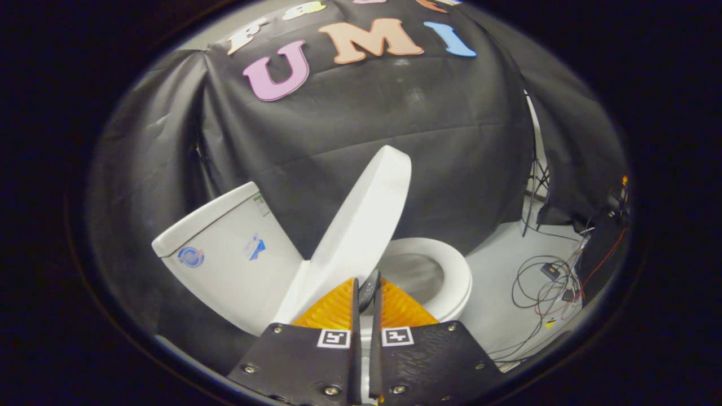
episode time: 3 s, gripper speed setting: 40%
> Which sits closer to the camera, the tank seen at (x=225, y=253) or the pale floor seen at (x=507, y=253), in this frame?
In the depth comparison of the tank seen at (x=225, y=253) and the pale floor seen at (x=507, y=253), the closer one is the tank.
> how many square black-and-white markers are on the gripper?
There are two markers on the gripper.
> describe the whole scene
A white toilet with blue stickers on its tank stands in front of black fabric with colorful letters on it. A gripper with orange fingers reaches in from the bottom of the view. Loose cables lie on the pale floor to the right.
> Of pixel (x=422, y=107) and the point seen at (x=458, y=273), which sits deeper in the scene?
Given pixel (x=422, y=107) and the point seen at (x=458, y=273), the farther one from the lens is pixel (x=422, y=107).
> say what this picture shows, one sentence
A fisheye view from a gripper with orange fingers in front of a white toilet, with a black cloth backdrop behind it.
> The pale floor seen at (x=507, y=253) and the point seen at (x=458, y=273): distance? No need to be exact.
The direct distance between the pale floor seen at (x=507, y=253) and the point seen at (x=458, y=273) works out to 0.71 m.
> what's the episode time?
3 s
